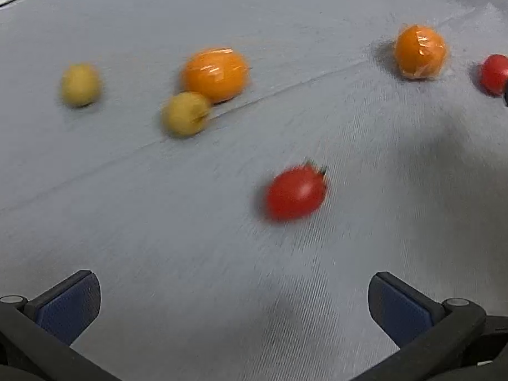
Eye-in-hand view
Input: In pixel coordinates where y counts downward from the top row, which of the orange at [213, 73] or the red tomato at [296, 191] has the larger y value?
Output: The red tomato.
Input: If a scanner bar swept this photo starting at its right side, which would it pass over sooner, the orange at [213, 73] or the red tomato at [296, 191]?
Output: The red tomato.
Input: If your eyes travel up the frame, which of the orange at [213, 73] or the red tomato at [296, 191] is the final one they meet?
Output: The orange.
